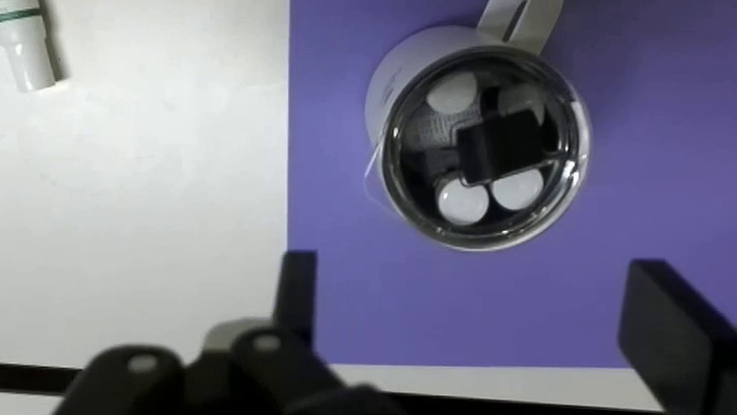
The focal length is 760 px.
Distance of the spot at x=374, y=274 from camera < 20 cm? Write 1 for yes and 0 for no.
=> 0
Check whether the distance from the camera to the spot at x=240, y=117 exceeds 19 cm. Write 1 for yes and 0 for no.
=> 1
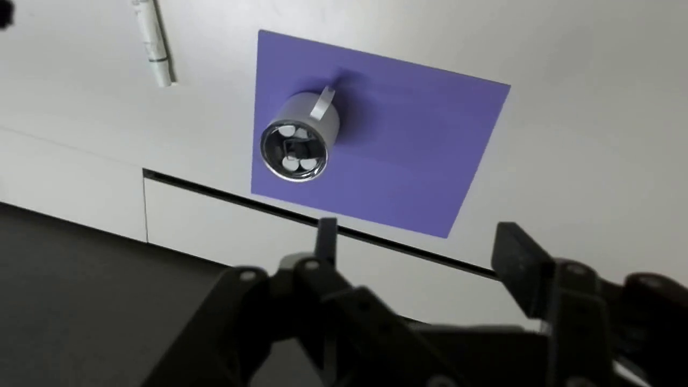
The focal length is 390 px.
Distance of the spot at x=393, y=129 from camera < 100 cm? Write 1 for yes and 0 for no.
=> 1
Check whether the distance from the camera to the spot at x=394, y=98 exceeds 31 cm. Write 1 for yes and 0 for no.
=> 1
